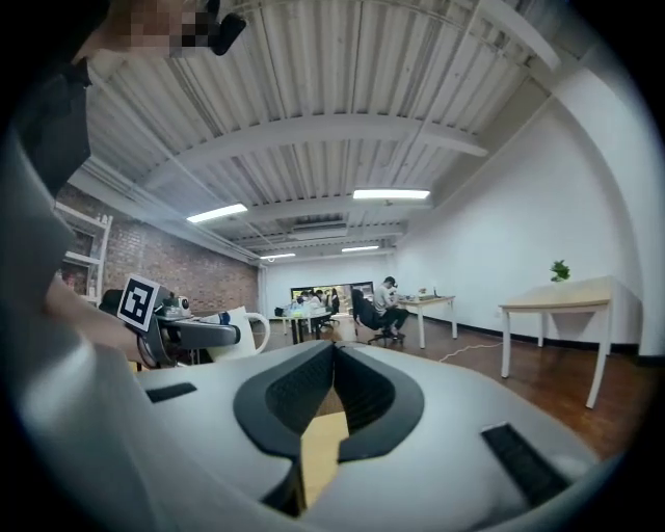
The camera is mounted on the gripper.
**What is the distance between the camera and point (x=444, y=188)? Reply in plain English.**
I'd estimate 2.6 m.

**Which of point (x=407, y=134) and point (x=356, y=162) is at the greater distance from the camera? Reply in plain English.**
Point (x=356, y=162) is deeper.

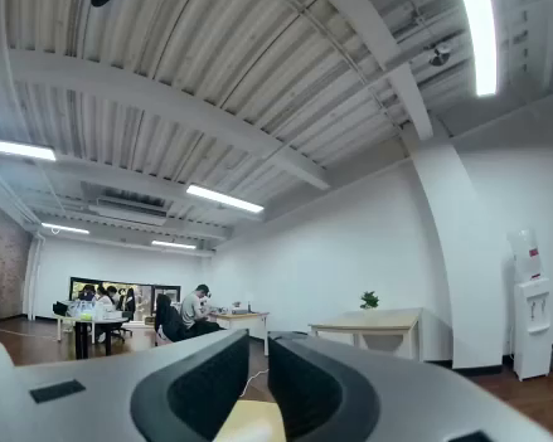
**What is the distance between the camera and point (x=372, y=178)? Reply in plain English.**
I'd estimate 2.7 m.

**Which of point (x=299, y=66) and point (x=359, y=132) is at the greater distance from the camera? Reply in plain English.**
Point (x=359, y=132) is deeper.

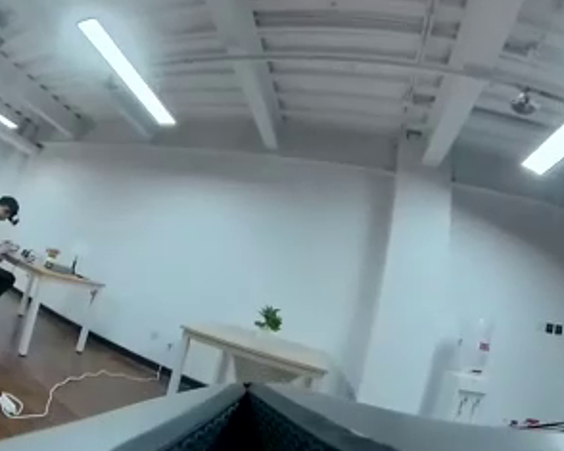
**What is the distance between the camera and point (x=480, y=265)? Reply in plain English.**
I'd estimate 2.6 m.

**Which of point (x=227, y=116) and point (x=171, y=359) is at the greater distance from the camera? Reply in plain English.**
Point (x=227, y=116) is deeper.

